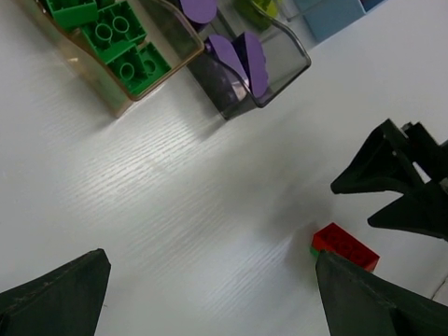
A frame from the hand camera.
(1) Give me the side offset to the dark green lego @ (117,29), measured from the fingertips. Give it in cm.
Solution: left: 8.1
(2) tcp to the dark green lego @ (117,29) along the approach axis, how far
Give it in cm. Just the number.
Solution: 22.4
